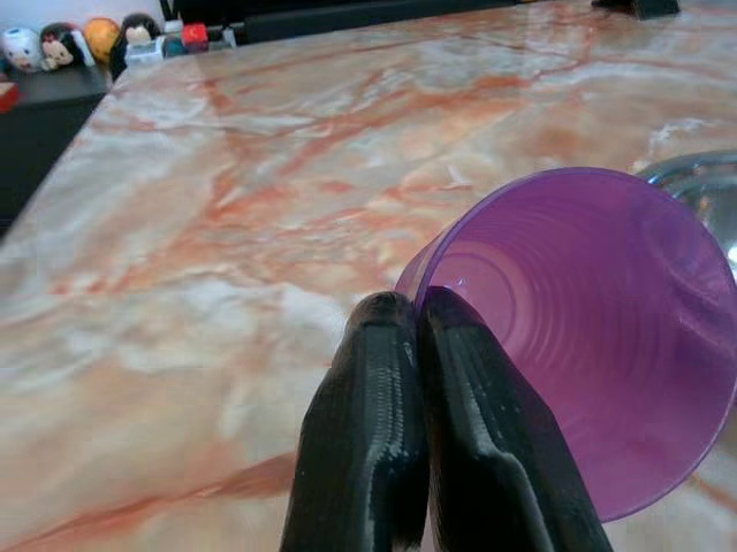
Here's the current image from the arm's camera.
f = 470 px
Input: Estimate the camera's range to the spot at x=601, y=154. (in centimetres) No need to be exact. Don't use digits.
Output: Thirty-five centimetres.
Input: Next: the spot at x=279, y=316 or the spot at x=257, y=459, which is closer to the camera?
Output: The spot at x=257, y=459.
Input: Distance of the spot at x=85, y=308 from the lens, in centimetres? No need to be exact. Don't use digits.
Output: Twenty-seven centimetres.
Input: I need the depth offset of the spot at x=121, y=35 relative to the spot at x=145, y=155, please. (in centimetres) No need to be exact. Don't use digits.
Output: Ninety centimetres.
